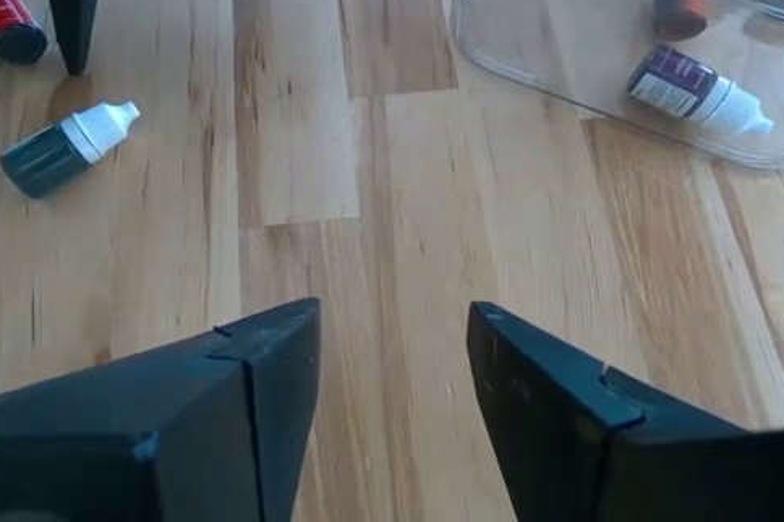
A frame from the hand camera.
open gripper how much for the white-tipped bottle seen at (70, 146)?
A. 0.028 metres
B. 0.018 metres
B
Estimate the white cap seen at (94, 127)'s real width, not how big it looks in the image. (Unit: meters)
0.015 metres
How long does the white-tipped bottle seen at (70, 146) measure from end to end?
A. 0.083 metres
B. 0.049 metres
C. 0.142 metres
B
